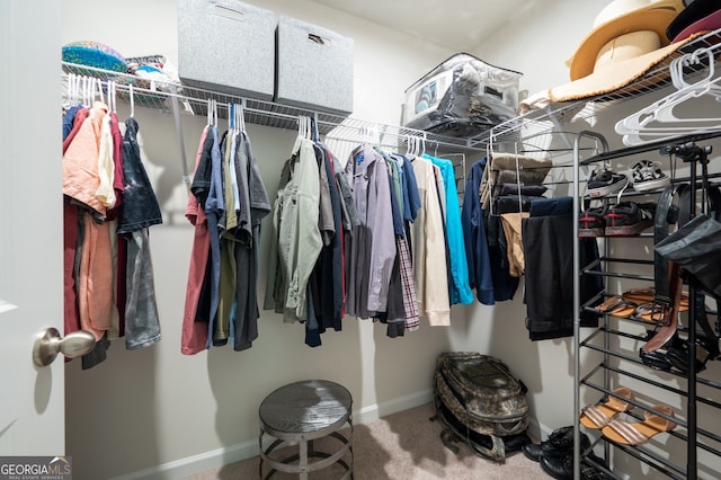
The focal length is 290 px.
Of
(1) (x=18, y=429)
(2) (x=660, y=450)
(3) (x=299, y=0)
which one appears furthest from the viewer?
(3) (x=299, y=0)

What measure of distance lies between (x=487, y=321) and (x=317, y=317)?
1407 mm

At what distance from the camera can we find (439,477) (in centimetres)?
144

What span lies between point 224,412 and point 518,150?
7.69 ft

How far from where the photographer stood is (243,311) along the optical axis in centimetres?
111

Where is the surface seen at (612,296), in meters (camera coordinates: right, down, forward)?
(1.10, 0.25, 1.27)

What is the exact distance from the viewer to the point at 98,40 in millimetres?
1304

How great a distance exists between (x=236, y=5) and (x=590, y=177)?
1.66m

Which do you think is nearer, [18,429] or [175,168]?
[18,429]

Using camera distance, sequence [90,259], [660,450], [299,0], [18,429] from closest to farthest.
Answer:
1. [18,429]
2. [90,259]
3. [660,450]
4. [299,0]

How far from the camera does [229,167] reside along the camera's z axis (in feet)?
3.58

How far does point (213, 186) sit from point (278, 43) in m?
0.71

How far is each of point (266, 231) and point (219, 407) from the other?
3.16 ft

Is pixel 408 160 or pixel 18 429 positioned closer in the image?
pixel 18 429

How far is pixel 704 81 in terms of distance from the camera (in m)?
0.81

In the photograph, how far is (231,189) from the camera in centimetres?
106

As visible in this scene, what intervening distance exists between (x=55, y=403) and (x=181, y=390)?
3.64 feet

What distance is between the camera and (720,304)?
83 centimetres

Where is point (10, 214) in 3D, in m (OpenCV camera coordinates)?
(-0.51, -0.04, 0.42)

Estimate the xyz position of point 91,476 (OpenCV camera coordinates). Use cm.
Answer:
(-122, 108, 132)

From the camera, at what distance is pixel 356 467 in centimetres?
151

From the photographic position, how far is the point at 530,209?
1.41 meters

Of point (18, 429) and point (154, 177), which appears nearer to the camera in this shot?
point (18, 429)
